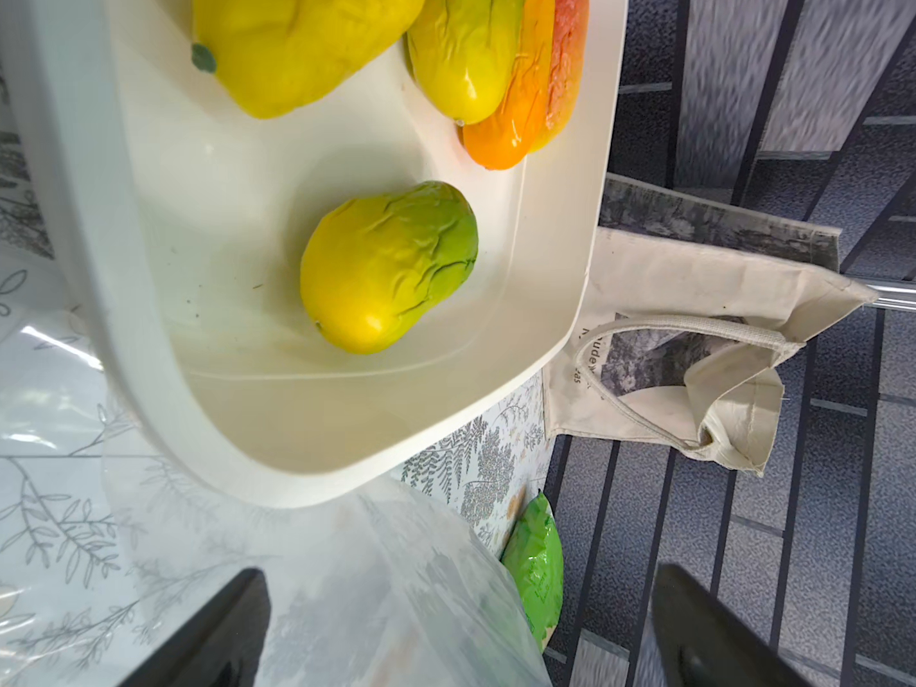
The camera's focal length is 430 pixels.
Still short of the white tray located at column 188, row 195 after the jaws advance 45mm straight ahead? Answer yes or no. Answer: Yes
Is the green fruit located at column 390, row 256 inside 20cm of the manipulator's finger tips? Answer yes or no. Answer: Yes
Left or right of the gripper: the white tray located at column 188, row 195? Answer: Left
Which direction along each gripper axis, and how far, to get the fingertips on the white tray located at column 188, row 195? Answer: Left 89mm, up 64mm, forward 87mm
